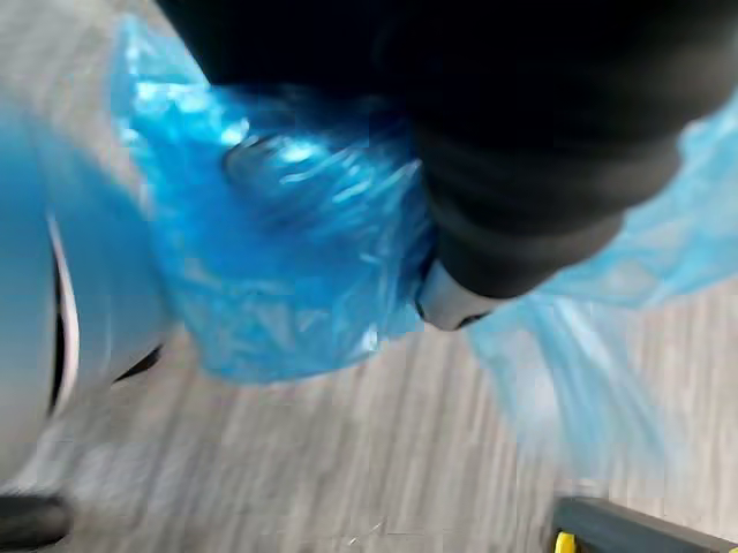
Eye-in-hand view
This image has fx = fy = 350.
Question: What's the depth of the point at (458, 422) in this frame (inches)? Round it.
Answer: 31 inches

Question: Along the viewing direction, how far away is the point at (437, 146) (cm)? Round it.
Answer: 8 centimetres

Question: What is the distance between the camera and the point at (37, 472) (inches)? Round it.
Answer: 16 inches

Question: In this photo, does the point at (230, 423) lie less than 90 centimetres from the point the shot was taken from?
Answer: yes

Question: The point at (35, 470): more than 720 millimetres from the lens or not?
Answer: no

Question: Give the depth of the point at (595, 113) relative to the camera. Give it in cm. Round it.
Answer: 6 centimetres

